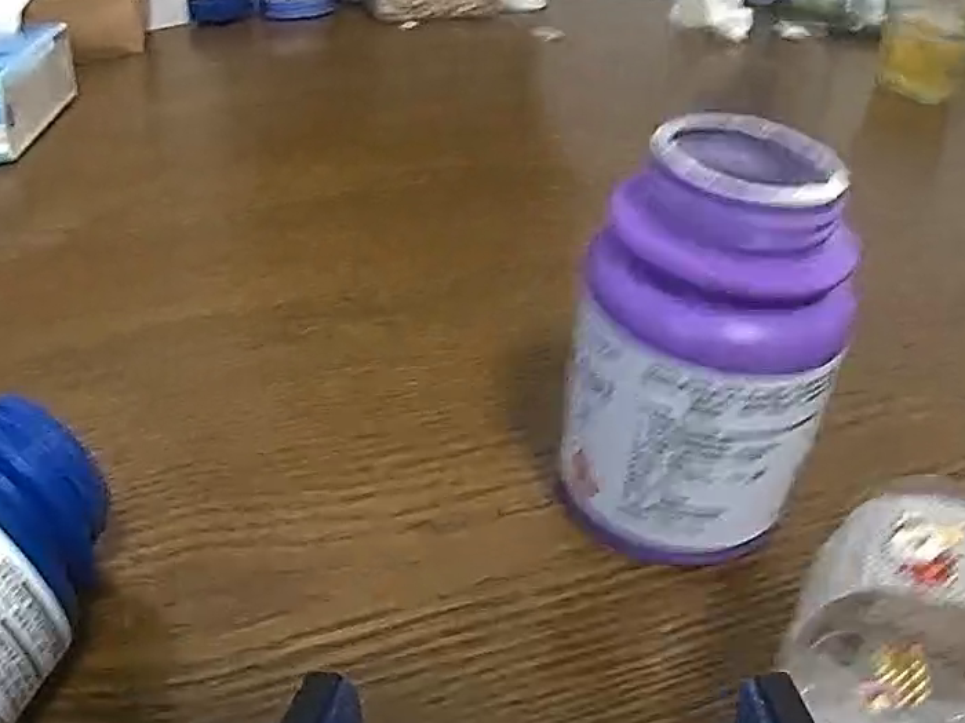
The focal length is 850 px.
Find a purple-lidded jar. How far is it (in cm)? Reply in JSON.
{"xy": [714, 325], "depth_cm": 16.4}
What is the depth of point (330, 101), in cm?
43.2
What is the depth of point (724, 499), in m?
0.190
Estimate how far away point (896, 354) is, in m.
0.294
